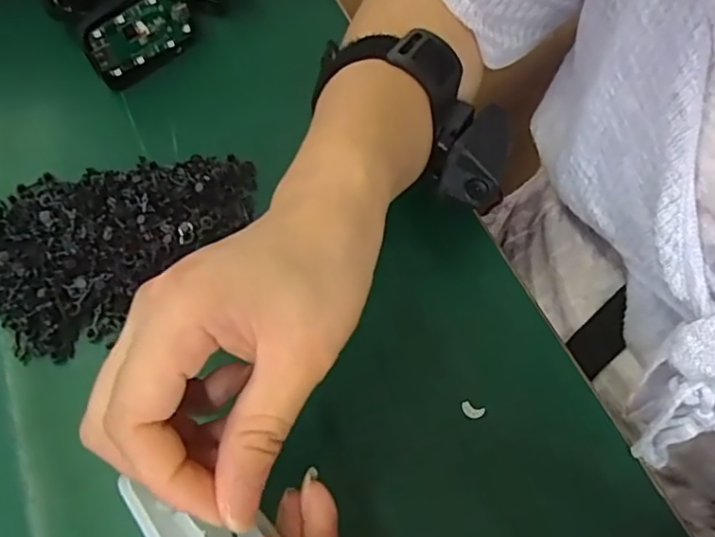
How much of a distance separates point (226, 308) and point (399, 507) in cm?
14.1

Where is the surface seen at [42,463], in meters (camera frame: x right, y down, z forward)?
(-0.136, 0.084, 0.256)

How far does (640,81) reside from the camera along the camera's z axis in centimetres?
22.4

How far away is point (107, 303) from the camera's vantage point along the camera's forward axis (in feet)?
0.944

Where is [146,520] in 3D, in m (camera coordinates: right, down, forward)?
(-0.065, 0.078, 0.183)

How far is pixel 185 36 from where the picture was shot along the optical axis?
37.6 cm

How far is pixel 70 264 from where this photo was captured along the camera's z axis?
0.939 feet

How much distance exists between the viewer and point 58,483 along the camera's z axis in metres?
0.254

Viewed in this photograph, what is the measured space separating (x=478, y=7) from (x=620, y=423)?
0.220 meters

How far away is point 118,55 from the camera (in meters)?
0.354

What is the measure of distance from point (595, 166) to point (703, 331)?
0.283 ft

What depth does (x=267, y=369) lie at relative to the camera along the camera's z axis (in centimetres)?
19.1

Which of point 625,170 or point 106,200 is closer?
point 625,170

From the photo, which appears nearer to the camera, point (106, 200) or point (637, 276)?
point (637, 276)

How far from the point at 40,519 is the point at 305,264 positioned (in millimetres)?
162

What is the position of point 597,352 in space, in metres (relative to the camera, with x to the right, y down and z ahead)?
(0.124, 0.044, 0.312)

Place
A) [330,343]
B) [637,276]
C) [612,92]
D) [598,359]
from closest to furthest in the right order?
[330,343] < [612,92] < [637,276] < [598,359]

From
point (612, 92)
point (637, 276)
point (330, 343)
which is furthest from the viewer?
point (637, 276)

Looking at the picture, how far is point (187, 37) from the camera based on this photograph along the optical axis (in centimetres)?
37.7

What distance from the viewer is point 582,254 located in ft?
1.084

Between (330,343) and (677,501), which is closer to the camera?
(330,343)

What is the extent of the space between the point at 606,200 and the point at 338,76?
5.32 inches

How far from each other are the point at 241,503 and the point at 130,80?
0.281m
